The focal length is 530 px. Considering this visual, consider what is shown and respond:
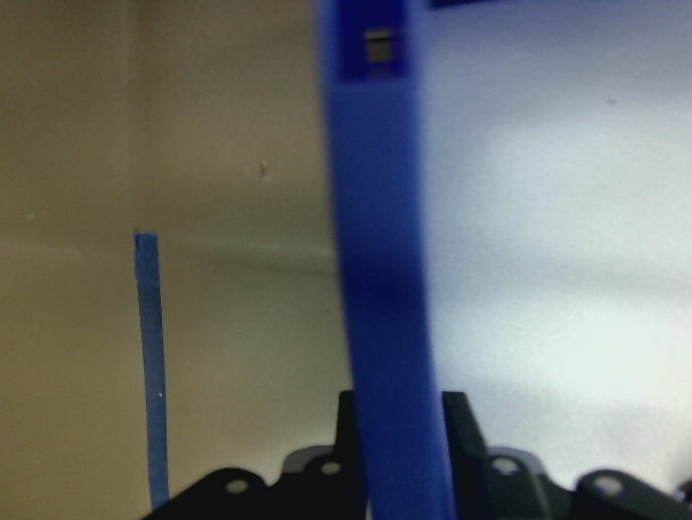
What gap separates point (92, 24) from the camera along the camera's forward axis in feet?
0.634

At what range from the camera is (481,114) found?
0.585 ft

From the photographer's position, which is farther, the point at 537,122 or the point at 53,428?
the point at 53,428

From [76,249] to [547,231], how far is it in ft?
0.609

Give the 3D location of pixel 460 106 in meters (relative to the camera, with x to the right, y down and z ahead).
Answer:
(0.039, -0.052, 0.179)

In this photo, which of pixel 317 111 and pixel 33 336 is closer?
pixel 317 111

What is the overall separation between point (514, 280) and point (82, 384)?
0.640 feet

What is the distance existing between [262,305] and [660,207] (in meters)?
0.152

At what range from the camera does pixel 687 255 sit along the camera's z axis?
182 mm

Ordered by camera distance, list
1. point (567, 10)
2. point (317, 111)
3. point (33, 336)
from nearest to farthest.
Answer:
point (567, 10) < point (317, 111) < point (33, 336)

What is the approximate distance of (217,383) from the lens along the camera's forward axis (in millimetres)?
237

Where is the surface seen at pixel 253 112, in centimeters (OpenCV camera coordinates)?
(-3.4, -5.5, 19.6)

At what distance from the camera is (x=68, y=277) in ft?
0.741

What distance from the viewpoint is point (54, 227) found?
218 millimetres

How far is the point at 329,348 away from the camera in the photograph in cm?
22.6

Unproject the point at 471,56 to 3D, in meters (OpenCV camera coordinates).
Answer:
(0.041, -0.067, 0.174)

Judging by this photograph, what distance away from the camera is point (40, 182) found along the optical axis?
212 millimetres

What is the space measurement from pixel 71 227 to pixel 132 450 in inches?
4.38

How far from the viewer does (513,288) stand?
0.194 m

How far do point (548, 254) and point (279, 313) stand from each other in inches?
4.26

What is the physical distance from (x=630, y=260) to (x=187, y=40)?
0.575 feet

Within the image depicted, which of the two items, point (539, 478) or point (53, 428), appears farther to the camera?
point (53, 428)

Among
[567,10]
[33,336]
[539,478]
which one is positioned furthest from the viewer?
[33,336]
